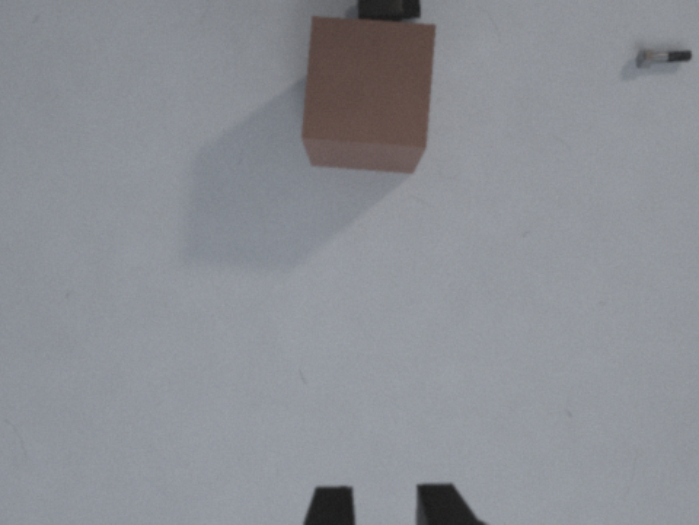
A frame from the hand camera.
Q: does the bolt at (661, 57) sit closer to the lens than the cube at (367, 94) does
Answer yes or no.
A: no
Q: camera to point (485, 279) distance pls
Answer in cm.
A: 30.1 cm
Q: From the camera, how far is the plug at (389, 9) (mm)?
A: 301 mm
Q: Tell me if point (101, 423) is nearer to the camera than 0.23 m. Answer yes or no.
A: no
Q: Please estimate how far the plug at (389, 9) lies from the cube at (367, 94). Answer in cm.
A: 8.2 cm
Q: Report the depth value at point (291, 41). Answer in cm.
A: 30.9 cm
